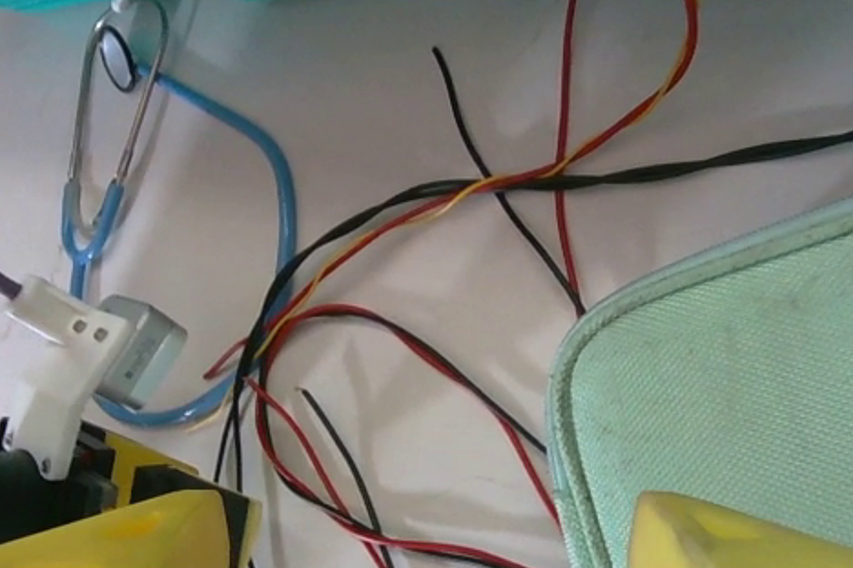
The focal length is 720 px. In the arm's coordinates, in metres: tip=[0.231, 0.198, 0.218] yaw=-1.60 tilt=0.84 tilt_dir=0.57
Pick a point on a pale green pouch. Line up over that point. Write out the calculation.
Pale green pouch: at (806, 375)
Where the gripper would land: (657, 470)
Error right in the image ≈ 0.037 m
Error up in the image ≈ 0.025 m
Image right, in the arm's axes = (cos(yaw), sin(yaw)) = (cos(-1.60), sin(-1.60)) = (-0.029, -1.000)
Image up, in the arm's axes = (-sin(yaw), cos(yaw)) = (1.000, -0.029)
Move = error right * image right + error up * image up = 0.037 * (-0.029, -1.000) + 0.025 * (1.000, -0.029) = (0.024, -0.038) m
New position = tip + move = (0.231, 0.198) + (0.024, -0.038) = (0.255, 0.160) m
Distance to move = sqrt(0.024^2 + (-0.038)^2) = 0.045 m
Lined up already (within 0.02 m)? 0.045 >= 0.02, so no
